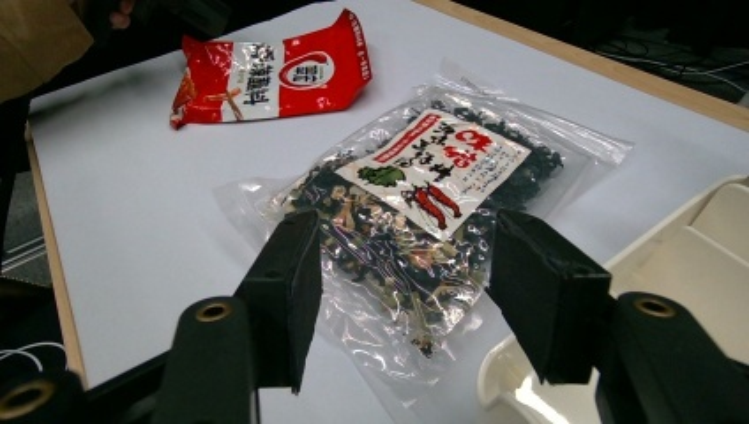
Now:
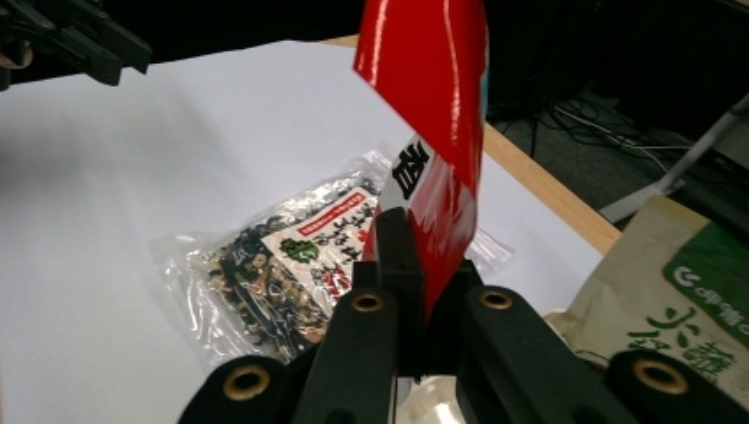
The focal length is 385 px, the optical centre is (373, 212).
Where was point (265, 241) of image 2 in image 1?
[340, 172]
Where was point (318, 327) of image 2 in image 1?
[426, 250]
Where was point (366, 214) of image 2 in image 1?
[446, 131]
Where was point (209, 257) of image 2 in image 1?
[280, 201]
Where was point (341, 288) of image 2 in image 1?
[442, 206]
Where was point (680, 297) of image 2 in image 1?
out of view
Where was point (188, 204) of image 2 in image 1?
[245, 160]
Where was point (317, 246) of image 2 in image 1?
[400, 169]
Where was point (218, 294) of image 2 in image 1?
hidden
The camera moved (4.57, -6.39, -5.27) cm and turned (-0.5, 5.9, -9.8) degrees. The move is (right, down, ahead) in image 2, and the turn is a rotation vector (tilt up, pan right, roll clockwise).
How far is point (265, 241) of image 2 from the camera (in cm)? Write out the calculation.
Same point in image 1: (340, 172)
Lens distortion: small
Without the rotation = (340, 172) rotated by (0.5, -5.9, 9.8) degrees = (307, 160)
Parallax in y = 160 - 241 = -81 px
Pixels from centre = 160 - 212 = -52 px
Depth = (focal length * move down - pixels from centre * move ahead) / parallax = (385 * (-6.39) - (-52) * (-5.27)) / (-81) = (-2460.15 - 274.04) / (-81) = -2734.19 / (-81) = 33.8 cm
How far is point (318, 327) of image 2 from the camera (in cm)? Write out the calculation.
Same point in image 1: (426, 250)
Lens distortion: small
Without the rotation = (426, 250) rotated by (0.5, -5.9, 9.8) degrees = (379, 251)
Parallax in y = 251 - 327 = -76 px
Pixels from centre = 251 - 212 = 39 px
Depth = (focal length * move down - pixels from centre * move ahead) / parallax = (385 * (-6.39) - 39 * (-5.27)) / (-76) = (-2460.15 - (-205.53)) / (-76) = -2254.62 / (-76) = 29.7 cm
